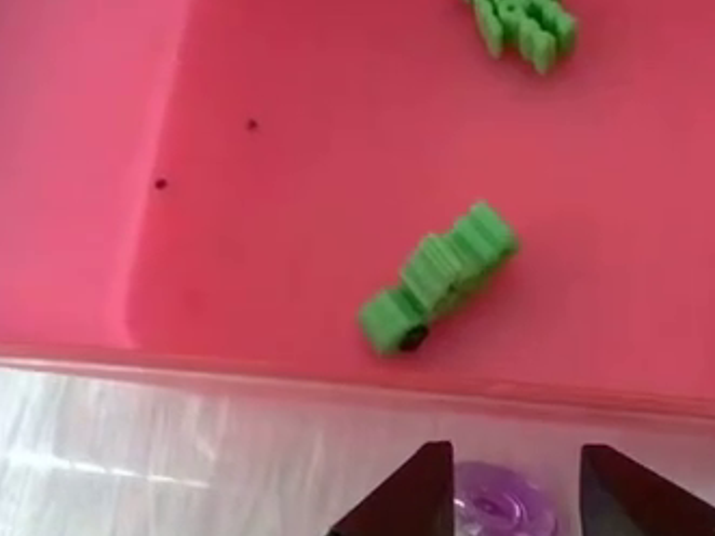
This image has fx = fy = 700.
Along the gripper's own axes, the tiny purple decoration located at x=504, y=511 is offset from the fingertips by 0.1 cm left, 1.8 cm down and 1.8 cm forward.
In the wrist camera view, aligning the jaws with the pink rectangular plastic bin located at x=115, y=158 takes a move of 8.3 cm left and 4.4 cm up.
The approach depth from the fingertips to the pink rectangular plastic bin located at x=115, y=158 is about 5.6 cm.
